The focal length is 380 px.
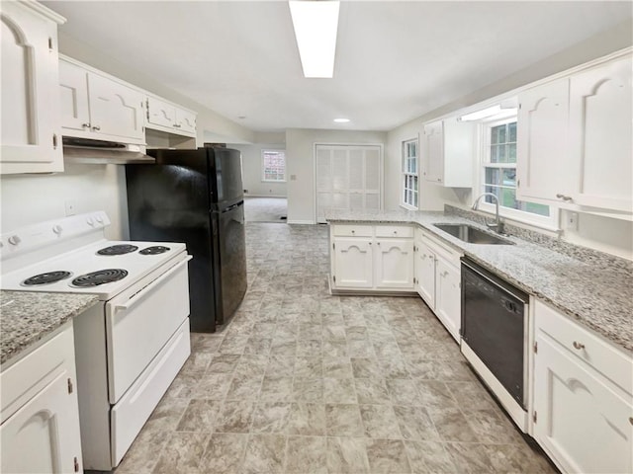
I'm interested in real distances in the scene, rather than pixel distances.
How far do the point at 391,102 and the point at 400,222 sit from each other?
1675mm

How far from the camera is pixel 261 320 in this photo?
3.60 metres

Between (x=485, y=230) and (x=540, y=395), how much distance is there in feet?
6.04

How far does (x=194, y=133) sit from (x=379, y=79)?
6.26 ft

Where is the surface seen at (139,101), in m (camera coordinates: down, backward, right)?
(-0.94, -2.64, -1.23)

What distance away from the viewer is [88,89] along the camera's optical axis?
208 centimetres

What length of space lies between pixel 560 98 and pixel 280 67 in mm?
2059

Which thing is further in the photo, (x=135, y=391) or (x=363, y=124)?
(x=363, y=124)

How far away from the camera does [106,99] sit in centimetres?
223

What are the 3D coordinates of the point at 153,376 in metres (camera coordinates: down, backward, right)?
(0.80, -2.17, -0.93)

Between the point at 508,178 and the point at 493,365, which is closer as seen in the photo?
the point at 493,365

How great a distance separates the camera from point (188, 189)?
3.07 metres

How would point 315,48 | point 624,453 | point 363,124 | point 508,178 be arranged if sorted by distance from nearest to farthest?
point 624,453 → point 315,48 → point 508,178 → point 363,124

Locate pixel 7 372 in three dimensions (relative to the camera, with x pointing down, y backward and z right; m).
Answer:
(0.41, -1.14, -0.93)

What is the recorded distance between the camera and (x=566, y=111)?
1.94 metres

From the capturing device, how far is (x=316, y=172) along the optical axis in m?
8.80

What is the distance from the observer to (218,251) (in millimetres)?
3225

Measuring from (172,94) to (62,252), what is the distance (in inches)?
95.0

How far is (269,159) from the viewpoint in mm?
15672

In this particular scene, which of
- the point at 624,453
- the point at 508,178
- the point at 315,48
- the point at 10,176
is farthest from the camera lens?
the point at 508,178

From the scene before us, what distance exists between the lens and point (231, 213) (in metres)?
3.51

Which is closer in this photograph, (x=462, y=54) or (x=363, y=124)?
(x=462, y=54)

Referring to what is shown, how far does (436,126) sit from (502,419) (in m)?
2.87
